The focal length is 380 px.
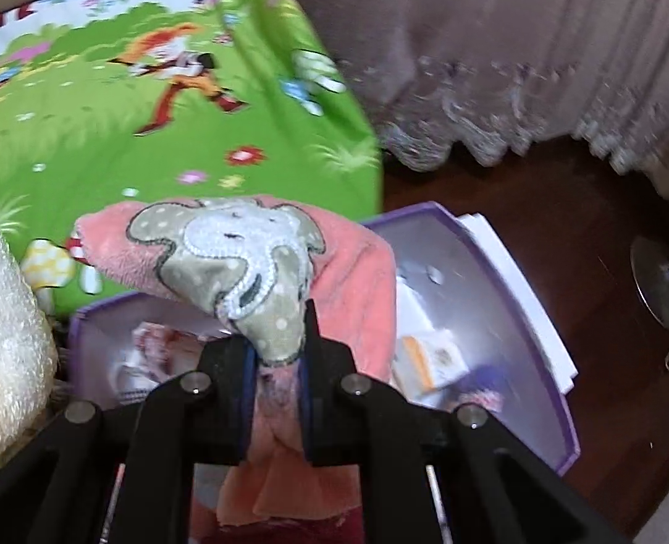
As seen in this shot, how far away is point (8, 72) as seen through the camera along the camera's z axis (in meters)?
0.372

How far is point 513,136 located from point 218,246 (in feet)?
3.942

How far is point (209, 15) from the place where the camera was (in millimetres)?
459

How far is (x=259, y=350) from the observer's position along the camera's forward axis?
97 millimetres

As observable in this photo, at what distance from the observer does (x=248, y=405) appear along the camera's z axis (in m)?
0.079

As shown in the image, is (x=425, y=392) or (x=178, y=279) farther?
(x=425, y=392)

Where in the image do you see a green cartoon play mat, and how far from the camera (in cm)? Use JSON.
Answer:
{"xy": [162, 114], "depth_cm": 33.8}

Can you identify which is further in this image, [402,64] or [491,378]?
[402,64]

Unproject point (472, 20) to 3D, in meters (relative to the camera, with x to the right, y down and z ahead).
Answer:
(0.318, -0.509, 0.641)

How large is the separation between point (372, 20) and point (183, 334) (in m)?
0.684

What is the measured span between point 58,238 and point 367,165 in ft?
0.903

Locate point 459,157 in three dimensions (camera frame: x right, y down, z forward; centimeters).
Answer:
(43.9, -37.2, 121.3)

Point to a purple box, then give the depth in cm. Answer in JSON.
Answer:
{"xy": [500, 314], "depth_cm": 28.5}

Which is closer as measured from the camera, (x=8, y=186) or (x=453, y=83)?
(x=8, y=186)

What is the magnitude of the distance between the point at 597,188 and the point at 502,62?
32.89 inches

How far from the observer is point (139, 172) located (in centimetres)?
29.6

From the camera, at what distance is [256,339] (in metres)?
0.097

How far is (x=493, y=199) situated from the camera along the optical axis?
115.3 centimetres

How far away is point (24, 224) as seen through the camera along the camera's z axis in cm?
25.2
